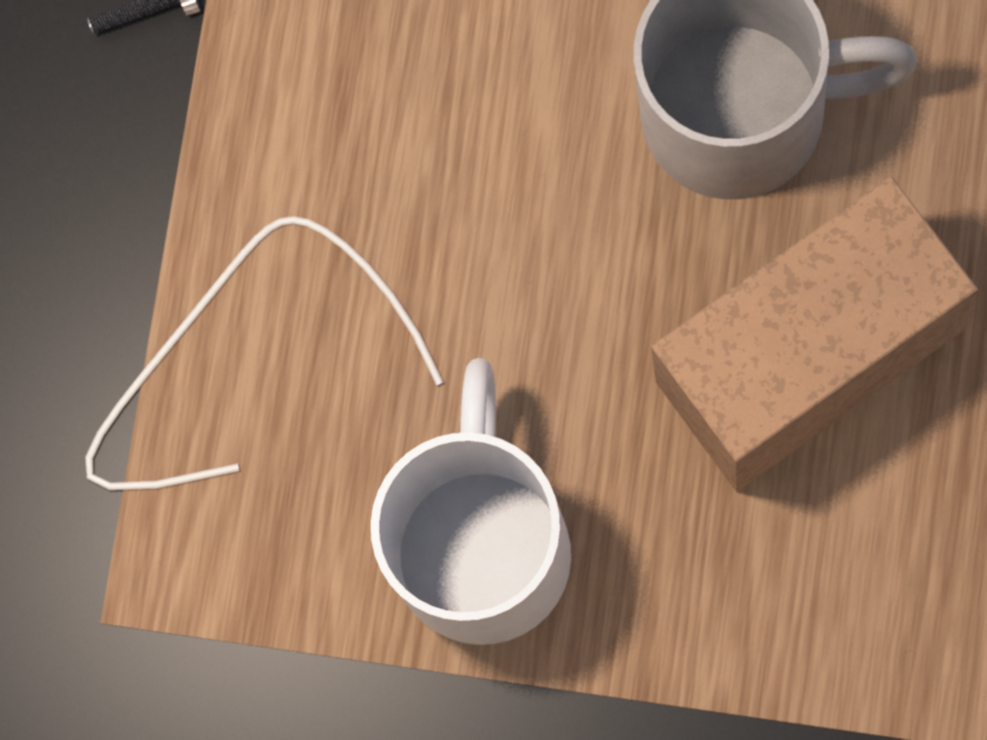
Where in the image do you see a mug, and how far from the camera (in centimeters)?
(472,528), 140.7 centimeters

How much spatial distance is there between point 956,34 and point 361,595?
343 millimetres

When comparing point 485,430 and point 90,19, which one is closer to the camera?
point 485,430

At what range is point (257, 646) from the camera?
140.9cm

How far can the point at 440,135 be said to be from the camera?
4.734ft

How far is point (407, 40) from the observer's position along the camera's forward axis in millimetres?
1452

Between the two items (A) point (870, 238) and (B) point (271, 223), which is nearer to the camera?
(A) point (870, 238)

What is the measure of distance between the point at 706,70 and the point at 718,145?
0.101 metres

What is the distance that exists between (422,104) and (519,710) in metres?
0.260

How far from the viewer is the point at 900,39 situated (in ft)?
4.712

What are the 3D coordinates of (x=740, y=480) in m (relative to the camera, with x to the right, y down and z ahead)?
(0.100, 0.045, 1.382)

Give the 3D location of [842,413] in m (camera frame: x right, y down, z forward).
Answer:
(0.143, 0.018, 1.401)

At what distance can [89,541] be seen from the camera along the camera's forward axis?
1.423m

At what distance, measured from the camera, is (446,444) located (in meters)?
1.331

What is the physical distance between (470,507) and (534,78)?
0.609ft

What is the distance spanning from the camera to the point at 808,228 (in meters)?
1.424

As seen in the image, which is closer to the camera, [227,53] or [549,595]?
[549,595]

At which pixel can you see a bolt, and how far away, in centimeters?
(137, 12), 145.1 centimeters

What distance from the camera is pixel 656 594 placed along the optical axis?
4.595ft
